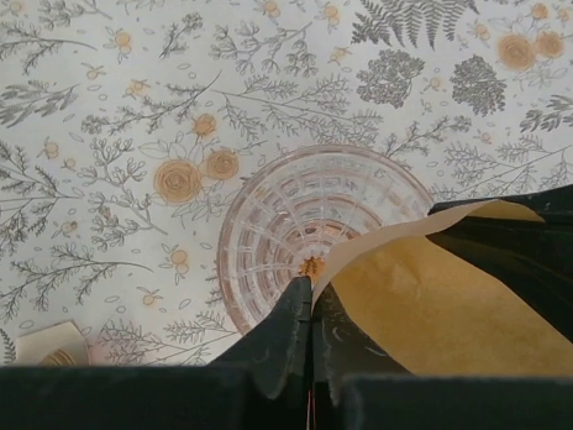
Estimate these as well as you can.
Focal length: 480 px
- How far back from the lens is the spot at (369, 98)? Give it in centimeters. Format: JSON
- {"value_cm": 45.5}
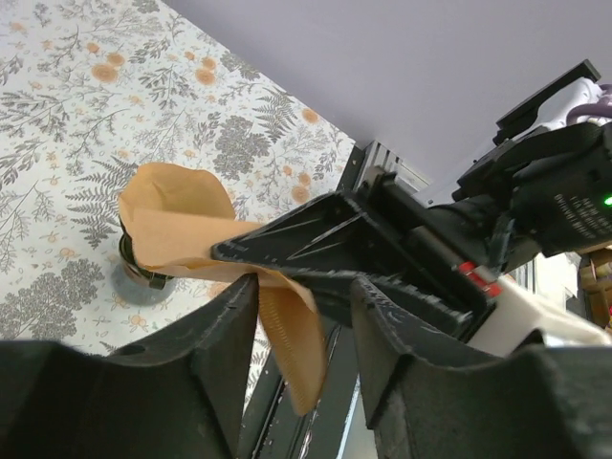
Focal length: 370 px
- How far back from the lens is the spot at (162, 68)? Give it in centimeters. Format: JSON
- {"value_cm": 70.1}
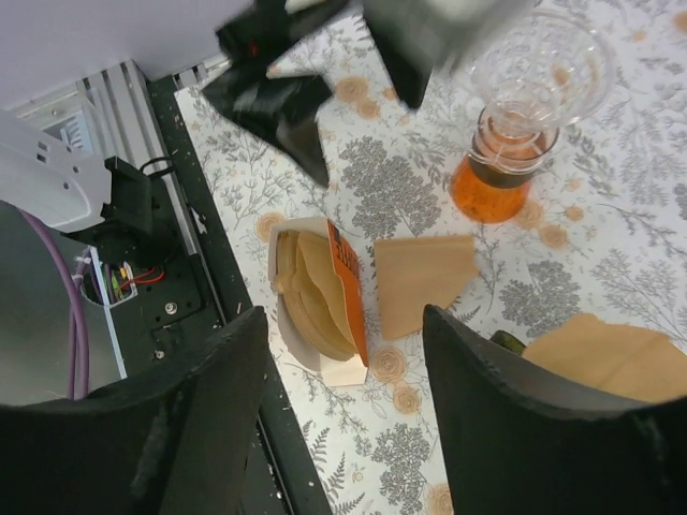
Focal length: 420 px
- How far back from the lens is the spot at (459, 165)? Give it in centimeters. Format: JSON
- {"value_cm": 47.3}
